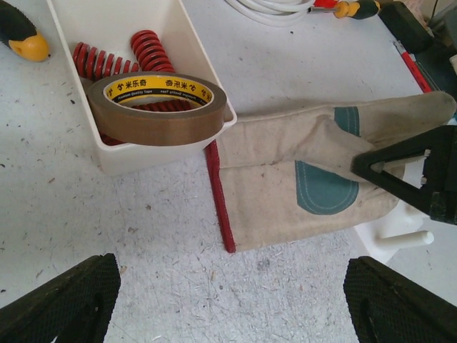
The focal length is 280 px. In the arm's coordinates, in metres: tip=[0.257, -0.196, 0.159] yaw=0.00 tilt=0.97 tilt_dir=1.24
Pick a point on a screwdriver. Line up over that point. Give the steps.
Screwdriver: pixel (19, 35)
Going straight down, the gripper lands at: (157, 292)
Error right in the picture ≈ -0.138 m
Error up in the picture ≈ 0.190 m
Picture right, in the arm's axes = (cos(yaw), sin(yaw)) = (cos(0.00), sin(0.00)) = (1.000, 0.000)
Picture up, in the arm's axes = (-sin(yaw), cos(yaw)) = (0.000, 1.000)
Move = error right × picture right + error up × picture up = -0.138 × (1.000, 0.000) + 0.190 × (0.000, 1.000) = (-0.138, 0.190) m
Goal = tip + move = (0.257, -0.196) + (-0.138, 0.190) = (0.119, -0.006) m
Length of the move = √((-0.138)² + 0.190²) = 0.235 m
Lined up before moving (within 0.02 m)? 0.235 ≥ 0.02, so no
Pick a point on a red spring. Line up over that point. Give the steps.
Red spring: pixel (151, 56)
Going straight down, the gripper lands at: (157, 292)
Error right in the picture ≈ -0.035 m
Error up in the picture ≈ 0.206 m
Picture right, in the arm's axes = (cos(yaw), sin(yaw)) = (cos(0.00), sin(0.00)) = (1.000, 0.000)
Picture up, in the arm's axes = (-sin(yaw), cos(yaw)) = (0.000, 1.000)
Move = error right × picture right + error up × picture up = -0.035 × (1.000, 0.000) + 0.206 × (0.000, 1.000) = (-0.035, 0.206) m
Goal = tip + move = (0.257, -0.196) + (-0.035, 0.206) = (0.222, 0.010) m
Length of the move = √((-0.035)² + 0.206²) = 0.209 m
Lined up before moving (within 0.02 m)? 0.209 ≥ 0.02, so no
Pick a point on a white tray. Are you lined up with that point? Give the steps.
White tray: pixel (105, 24)
Going straight down, the gripper lands at: (157, 292)
Error right in the picture ≈ -0.079 m
Error up in the picture ≈ 0.221 m
Picture right, in the arm's axes = (cos(yaw), sin(yaw)) = (cos(0.00), sin(0.00)) = (1.000, 0.000)
Picture up, in the arm's axes = (-sin(yaw), cos(yaw)) = (0.000, 1.000)
Move = error right × picture right + error up × picture up = -0.079 × (1.000, 0.000) + 0.221 × (0.000, 1.000) = (-0.079, 0.221) m
Goal = tip + move = (0.257, -0.196) + (-0.079, 0.221) = (0.178, 0.025) m
Length of the move = √((-0.079)² + 0.221²) = 0.235 m
Lined up (within 0.02 m)? 0.235 ≥ 0.02, so no
